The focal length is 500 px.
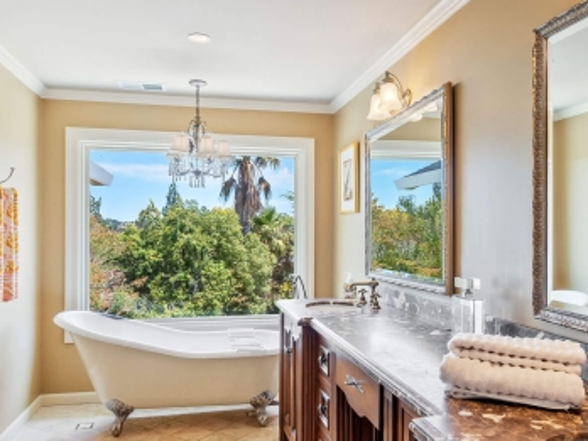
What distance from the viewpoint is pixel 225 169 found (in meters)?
4.29

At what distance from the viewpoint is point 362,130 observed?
12.2 feet

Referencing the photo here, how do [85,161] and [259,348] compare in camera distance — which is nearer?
[259,348]

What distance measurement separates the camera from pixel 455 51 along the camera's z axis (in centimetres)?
238

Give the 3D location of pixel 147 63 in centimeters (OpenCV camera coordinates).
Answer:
(-96, -104, 343)

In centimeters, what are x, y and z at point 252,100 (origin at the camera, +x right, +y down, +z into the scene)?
(-34, -101, 434)

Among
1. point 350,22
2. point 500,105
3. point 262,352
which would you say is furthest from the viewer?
point 262,352

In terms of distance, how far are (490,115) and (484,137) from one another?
10 cm

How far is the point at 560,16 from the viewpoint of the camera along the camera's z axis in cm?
163

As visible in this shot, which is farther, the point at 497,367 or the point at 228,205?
the point at 228,205

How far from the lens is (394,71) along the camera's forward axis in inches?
121

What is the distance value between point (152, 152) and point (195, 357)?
1.88 meters

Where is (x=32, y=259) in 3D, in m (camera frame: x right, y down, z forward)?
(-1.94, 0.30, 3.83)

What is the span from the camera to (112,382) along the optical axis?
3324 mm

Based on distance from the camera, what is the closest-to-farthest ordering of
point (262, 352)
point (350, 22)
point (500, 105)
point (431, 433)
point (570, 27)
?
1. point (431, 433)
2. point (570, 27)
3. point (500, 105)
4. point (350, 22)
5. point (262, 352)

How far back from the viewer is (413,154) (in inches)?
111

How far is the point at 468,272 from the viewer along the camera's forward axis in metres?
2.24

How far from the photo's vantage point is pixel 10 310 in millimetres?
3376

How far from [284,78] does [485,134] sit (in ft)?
6.36

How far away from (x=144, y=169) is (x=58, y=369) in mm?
1755

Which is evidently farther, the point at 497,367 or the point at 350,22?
the point at 350,22

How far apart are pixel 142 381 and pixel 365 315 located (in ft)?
5.21

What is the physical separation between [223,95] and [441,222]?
241 centimetres
